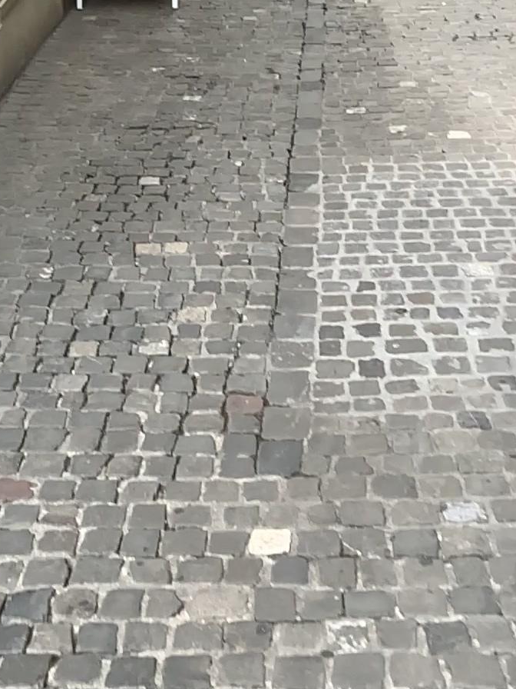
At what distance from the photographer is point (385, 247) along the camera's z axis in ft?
14.0

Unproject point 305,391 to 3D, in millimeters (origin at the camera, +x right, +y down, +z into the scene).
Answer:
(130, 126, 3410)

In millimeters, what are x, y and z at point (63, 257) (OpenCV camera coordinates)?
(-669, -296, 4201)

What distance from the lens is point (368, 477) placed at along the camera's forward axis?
302 cm

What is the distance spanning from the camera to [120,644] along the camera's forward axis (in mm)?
2481

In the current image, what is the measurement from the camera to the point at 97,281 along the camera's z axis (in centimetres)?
404

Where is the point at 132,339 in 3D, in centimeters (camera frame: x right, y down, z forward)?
(-38, -2, 369)

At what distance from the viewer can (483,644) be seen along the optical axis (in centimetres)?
246

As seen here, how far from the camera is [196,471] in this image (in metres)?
3.06

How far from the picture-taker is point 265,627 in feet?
8.28

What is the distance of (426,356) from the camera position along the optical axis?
3.57 metres

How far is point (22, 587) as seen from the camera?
104 inches
